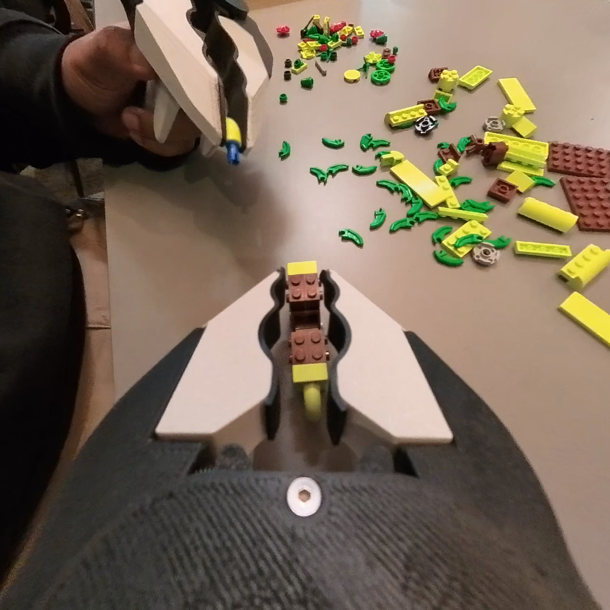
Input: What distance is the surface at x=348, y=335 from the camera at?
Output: ~0.093 m
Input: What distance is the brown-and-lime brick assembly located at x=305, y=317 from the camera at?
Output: ~0.156 m
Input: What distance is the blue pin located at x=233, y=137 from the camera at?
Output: ~0.121 m
